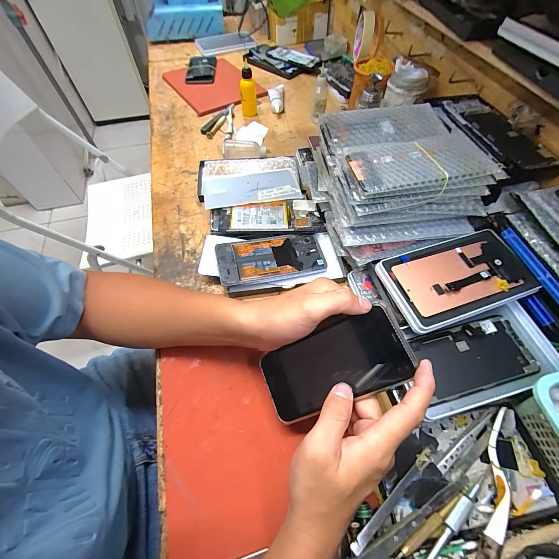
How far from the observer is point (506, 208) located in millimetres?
392

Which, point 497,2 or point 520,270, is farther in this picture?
point 497,2

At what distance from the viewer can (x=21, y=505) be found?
0.777 ft

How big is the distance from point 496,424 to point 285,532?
0.253m

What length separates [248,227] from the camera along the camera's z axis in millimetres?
434

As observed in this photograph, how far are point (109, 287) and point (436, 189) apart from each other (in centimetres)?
41.4

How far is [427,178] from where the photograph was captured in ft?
1.058

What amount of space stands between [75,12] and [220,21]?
946mm

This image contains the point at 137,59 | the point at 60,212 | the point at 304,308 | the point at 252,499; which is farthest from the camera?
the point at 137,59

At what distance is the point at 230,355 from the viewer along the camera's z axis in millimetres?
345

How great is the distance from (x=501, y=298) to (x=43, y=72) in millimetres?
1845

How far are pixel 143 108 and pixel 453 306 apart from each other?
1.986 m

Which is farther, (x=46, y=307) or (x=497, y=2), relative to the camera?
(x=497, y=2)

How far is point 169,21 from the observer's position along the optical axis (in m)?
0.772

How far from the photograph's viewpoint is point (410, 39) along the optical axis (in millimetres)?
564

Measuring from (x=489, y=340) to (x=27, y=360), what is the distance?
0.516 meters

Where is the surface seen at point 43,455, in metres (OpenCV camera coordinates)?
(-0.231, 0.173, 0.266)

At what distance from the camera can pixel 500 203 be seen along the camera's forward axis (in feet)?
1.294

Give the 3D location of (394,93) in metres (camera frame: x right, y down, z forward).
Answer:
(0.219, -0.357, 0.520)

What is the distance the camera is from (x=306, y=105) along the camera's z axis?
2.166 ft

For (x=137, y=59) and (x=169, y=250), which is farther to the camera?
(x=137, y=59)

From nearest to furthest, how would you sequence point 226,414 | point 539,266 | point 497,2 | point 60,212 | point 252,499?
point 252,499 < point 226,414 < point 539,266 < point 497,2 < point 60,212

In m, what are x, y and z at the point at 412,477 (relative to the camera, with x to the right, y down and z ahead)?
(0.135, 0.201, 0.275)
